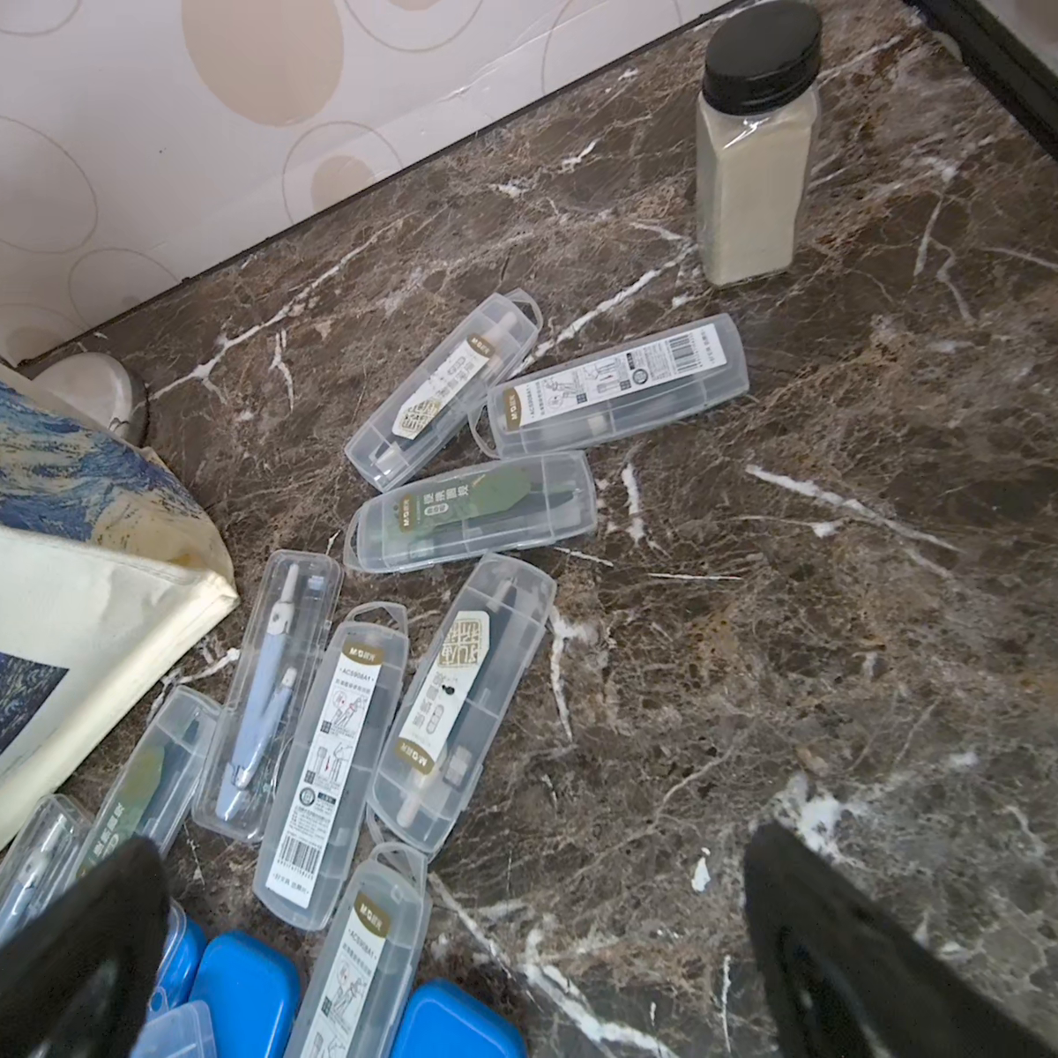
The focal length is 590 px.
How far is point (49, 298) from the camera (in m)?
0.528
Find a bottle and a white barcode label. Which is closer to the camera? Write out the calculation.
Bottle: pixel (757, 108), depth ≈ 23.7 cm
White barcode label: pixel (658, 361), depth ≈ 29.5 cm
Compare the depths: 23.7 < 29.5
Answer: bottle
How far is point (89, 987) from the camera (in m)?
0.078
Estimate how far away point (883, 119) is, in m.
0.321
